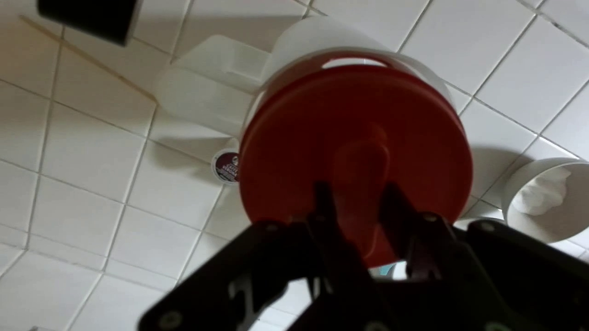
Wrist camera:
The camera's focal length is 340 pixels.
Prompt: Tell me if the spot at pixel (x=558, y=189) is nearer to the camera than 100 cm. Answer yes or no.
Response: yes

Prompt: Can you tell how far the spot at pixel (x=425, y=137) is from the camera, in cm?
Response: That's 15.3 cm.

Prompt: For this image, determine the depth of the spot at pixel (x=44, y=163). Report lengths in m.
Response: Somewhere near 0.438 m.

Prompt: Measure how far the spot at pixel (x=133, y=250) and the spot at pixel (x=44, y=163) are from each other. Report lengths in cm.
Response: Somewhere around 17.1 cm.

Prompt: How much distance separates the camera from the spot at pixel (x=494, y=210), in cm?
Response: The depth is 48.9 cm.

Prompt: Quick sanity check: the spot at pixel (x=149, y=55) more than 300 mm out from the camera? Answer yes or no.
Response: yes

